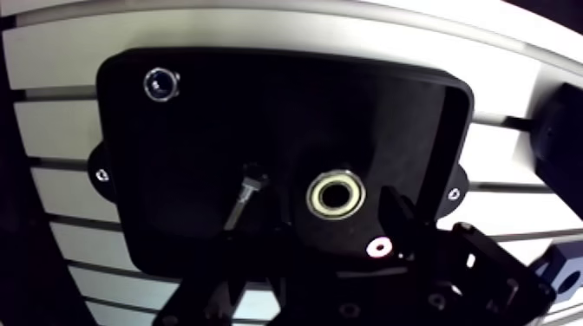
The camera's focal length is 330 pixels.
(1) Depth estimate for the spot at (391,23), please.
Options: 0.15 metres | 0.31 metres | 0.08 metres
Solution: 0.15 metres
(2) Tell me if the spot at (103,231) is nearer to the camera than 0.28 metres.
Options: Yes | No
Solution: Yes
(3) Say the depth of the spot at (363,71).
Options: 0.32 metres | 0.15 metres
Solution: 0.15 metres
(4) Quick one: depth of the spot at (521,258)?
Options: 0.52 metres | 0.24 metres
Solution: 0.24 metres
